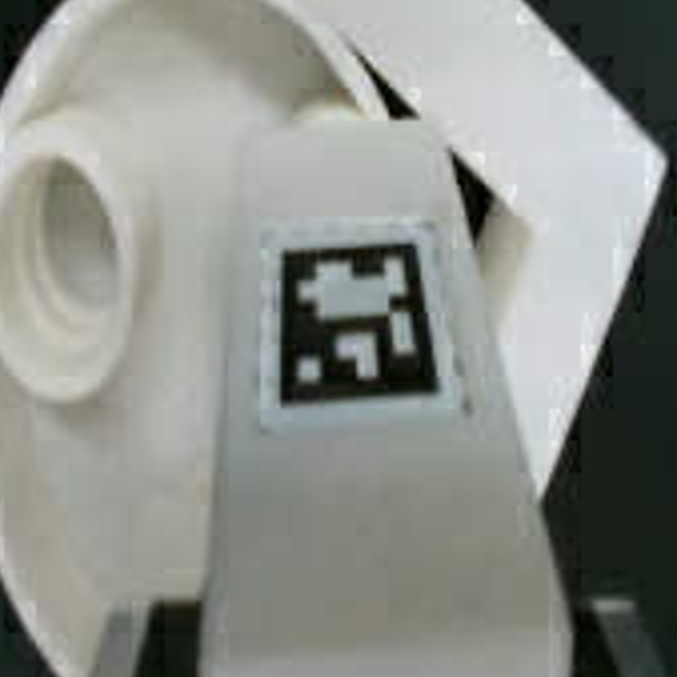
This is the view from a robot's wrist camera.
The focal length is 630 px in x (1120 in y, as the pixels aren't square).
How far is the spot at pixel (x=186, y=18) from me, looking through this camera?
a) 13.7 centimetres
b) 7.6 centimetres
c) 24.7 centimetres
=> a
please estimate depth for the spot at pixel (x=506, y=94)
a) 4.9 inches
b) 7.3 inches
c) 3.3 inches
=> a
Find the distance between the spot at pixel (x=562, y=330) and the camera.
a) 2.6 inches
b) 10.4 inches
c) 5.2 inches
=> c
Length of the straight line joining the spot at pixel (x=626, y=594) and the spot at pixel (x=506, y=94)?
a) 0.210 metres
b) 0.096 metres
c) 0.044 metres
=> b
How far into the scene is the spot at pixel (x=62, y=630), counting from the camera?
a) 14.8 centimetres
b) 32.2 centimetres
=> a
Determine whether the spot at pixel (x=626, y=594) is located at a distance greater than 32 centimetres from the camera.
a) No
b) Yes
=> a
